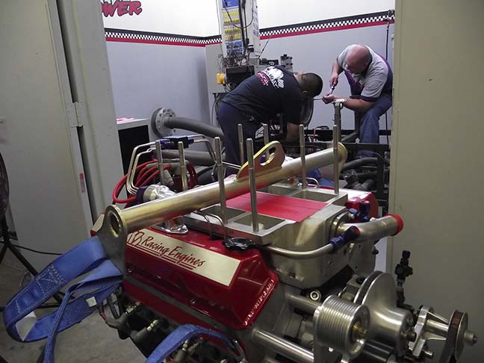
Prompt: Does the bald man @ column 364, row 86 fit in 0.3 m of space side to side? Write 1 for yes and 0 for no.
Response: 0

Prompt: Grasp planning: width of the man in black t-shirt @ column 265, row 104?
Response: Approximately 0.50 m.

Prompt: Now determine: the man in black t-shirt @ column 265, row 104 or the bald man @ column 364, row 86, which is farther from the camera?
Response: The bald man.

